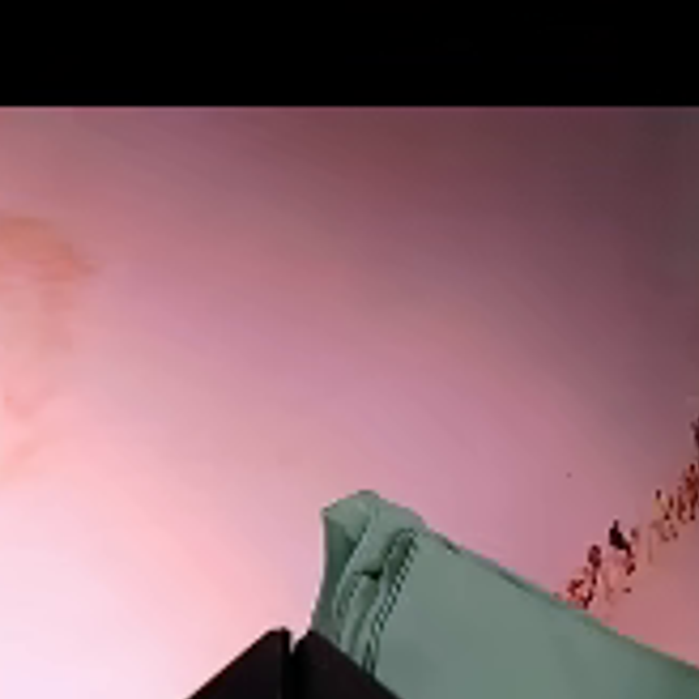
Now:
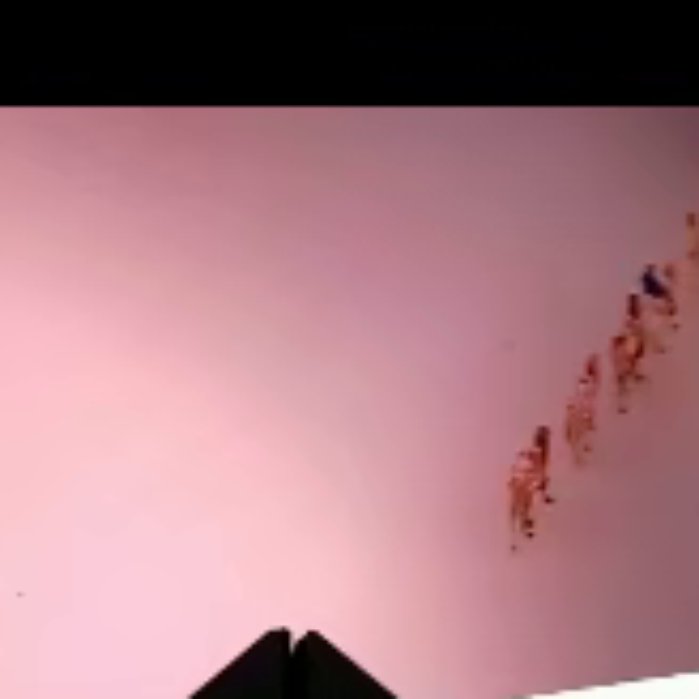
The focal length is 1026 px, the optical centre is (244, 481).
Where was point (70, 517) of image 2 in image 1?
[146, 668]
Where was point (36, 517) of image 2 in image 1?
[116, 662]
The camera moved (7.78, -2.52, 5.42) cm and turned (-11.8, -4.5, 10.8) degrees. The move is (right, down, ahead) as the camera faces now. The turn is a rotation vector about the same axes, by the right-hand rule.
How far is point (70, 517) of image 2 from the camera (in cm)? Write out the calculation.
In image 1: (146, 668)
Lens distortion: small
With the camera's turn undone = (146, 668) rotated by (11.8, 4.5, -10.8) degrees = (244, 463)
Disparity in x = 244 − 70 = 174 px
Pixels from centre = 244 − 244 = 0 px
Depth = (focal length × move right − pixels from centre × move ahead) ÷ disparity = (1026 × 7.78 − 0 × 5.42) ÷ 174 = (7982.28 − 0) ÷ 174 = 7982.28 ÷ 174 = 45.9 cm
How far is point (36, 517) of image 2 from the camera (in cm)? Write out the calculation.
In image 1: (116, 662)
Lens distortion: small
With the camera's turn undone = (116, 662) rotated by (11.8, 4.5, -10.8) degrees = (214, 462)
Disparity in x = 214 − 36 = 178 px
Pixels from centre = 214 − 244 = -30 px
Depth = (focal length × move right − pixels from centre × move ahead) ÷ disparity = (1026 × 7.78 − (-30) × 5.42) ÷ 178 = (7982.28 − (-162.6)) ÷ 178 = 8144.88 ÷ 178 = 45.8 cm
